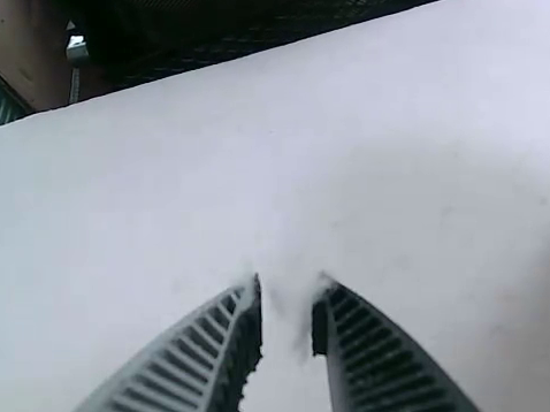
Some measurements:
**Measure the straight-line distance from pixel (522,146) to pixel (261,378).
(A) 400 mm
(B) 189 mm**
(B) 189 mm

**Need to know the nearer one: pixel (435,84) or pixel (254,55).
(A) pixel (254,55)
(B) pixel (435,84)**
(B) pixel (435,84)

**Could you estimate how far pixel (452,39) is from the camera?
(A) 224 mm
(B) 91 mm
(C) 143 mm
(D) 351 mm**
(D) 351 mm

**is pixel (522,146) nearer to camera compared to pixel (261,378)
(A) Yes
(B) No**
(B) No

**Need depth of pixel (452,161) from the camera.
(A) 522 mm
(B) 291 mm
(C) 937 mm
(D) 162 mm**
(B) 291 mm

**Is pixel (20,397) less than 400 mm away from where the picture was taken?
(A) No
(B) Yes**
(B) Yes

